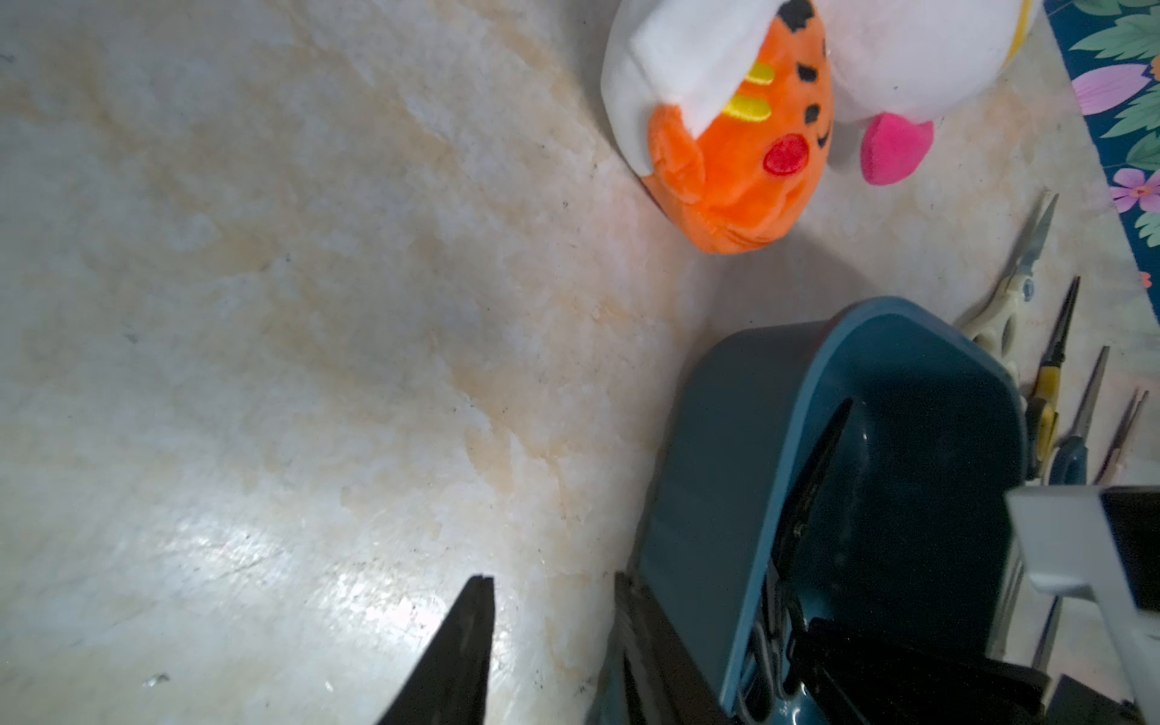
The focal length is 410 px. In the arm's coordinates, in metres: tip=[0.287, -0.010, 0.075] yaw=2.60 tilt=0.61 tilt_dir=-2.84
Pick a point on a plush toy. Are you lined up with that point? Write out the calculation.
Plush toy: pixel (715, 84)
Going straight down, the gripper lands at: (490, 504)
Gap right in the image ≈ 0.048 m
Gap up in the image ≈ 0.122 m
Image right, in the arm's axes = (cos(yaw), sin(yaw)) = (cos(2.60), sin(2.60)) = (-0.857, 0.516)
Image up, in the arm's axes = (-sin(yaw), cos(yaw)) = (-0.516, -0.857)
Move = gap right · image right + gap up · image up = 0.048 · (-0.857, 0.516) + 0.122 · (-0.516, -0.857) = (-0.104, -0.080) m
Goal = tip + move = (0.287, -0.010) + (-0.104, -0.080) = (0.183, -0.090) m
Distance to move = √((-0.104)² + (-0.080)²) = 0.131 m
Lined up (within 0.02 m)? 0.131 ≥ 0.02, so no
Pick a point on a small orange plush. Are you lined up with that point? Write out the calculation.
Small orange plush: pixel (731, 182)
Going straight down, the gripper lands at: (490, 504)
Gap right in the image ≈ 0.062 m
Gap up in the image ≈ 0.102 m
Image right, in the arm's axes = (cos(yaw), sin(yaw)) = (cos(2.60), sin(2.60)) = (-0.857, 0.516)
Image up, in the arm's axes = (-sin(yaw), cos(yaw)) = (-0.516, -0.857)
Move = gap right · image right + gap up · image up = 0.062 · (-0.857, 0.516) + 0.102 · (-0.516, -0.857) = (-0.106, -0.055) m
Goal = tip + move = (0.287, -0.010) + (-0.106, -0.055) = (0.181, -0.065) m
Distance to move = √((-0.106)² + (-0.055)²) = 0.119 m
Lined up (within 0.02 m)? 0.119 ≥ 0.02, so no
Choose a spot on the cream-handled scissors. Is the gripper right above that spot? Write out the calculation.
Cream-handled scissors: pixel (992, 328)
Going straight down, the gripper lands at: (490, 504)
Gap right in the image ≈ 0.347 m
Gap up in the image ≈ 0.067 m
Image right, in the arm's axes = (cos(yaw), sin(yaw)) = (cos(2.60), sin(2.60)) = (-0.857, 0.516)
Image up, in the arm's axes = (-sin(yaw), cos(yaw)) = (-0.516, -0.857)
Move = gap right · image right + gap up · image up = 0.347 · (-0.857, 0.516) + 0.067 · (-0.516, -0.857) = (-0.332, 0.122) m
Goal = tip + move = (0.287, -0.010) + (-0.332, 0.122) = (-0.045, 0.112) m
Distance to move = √((-0.332)² + 0.122²) = 0.354 m
Lined up (within 0.02 m)? 0.354 ≥ 0.02, so no
